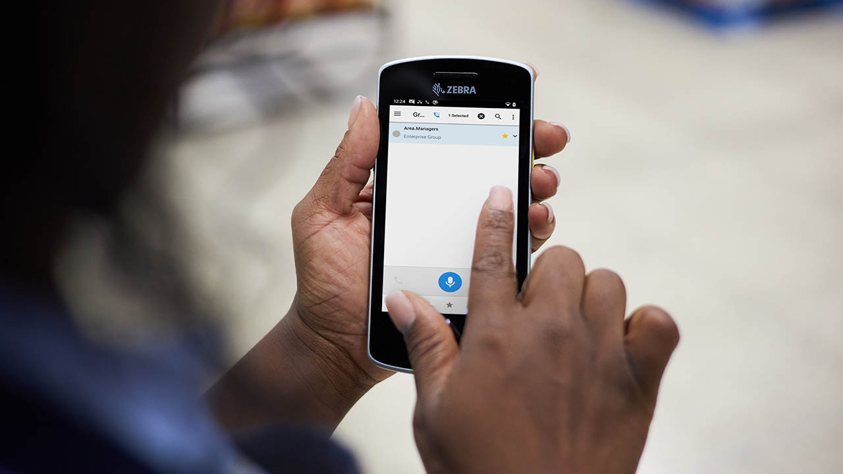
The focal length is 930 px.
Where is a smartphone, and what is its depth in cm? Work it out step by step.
Position in the image: (444, 182)
Edges: (396, 369), (475, 58)
Size in pixels = √((475 − 396)² + (369 − 58)²) = 321 px
Real size ≈ 14.0 cm
Distance = focal length × real size ÷ size in pixels = 930 × 14.0 ÷ 321 = 40.6 cm
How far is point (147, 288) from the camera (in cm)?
19.7
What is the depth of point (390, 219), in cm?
40.2
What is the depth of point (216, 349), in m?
0.203
